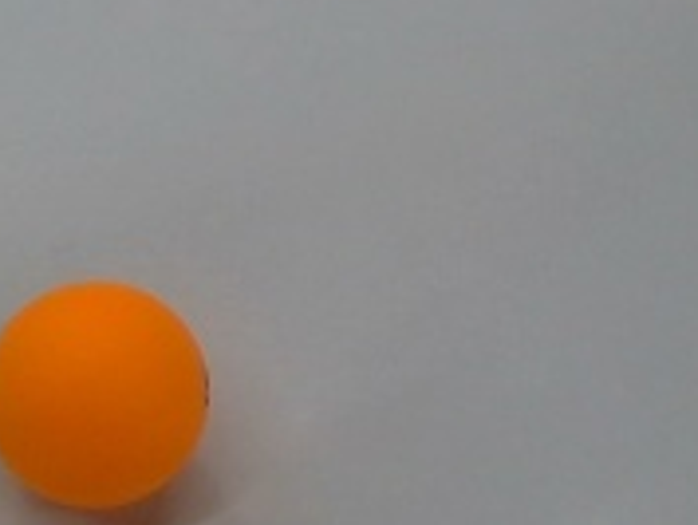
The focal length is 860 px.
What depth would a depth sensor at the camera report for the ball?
0.136m.
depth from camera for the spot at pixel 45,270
0.191m.
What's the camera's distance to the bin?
No bin in view, so I can't say.
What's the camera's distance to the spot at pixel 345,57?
0.268m.
